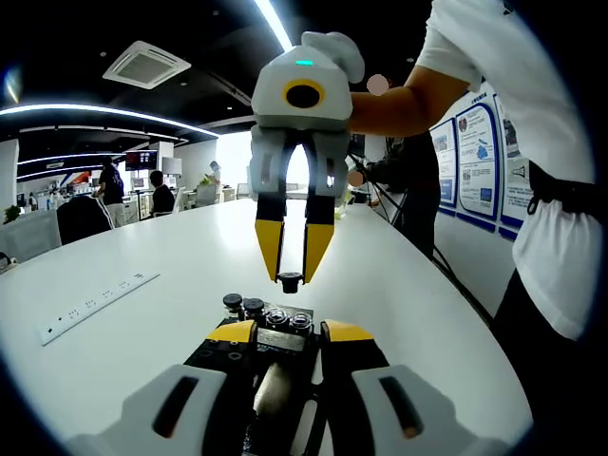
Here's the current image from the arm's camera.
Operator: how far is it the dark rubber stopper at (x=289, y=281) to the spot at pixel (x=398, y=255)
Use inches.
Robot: 16.4
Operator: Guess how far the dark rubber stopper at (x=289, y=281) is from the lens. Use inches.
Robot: 5.9
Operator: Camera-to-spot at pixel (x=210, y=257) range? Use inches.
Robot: 16.6
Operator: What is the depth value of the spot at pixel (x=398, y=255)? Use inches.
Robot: 18.4
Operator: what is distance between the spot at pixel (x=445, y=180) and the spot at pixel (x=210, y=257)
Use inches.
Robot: 108.5
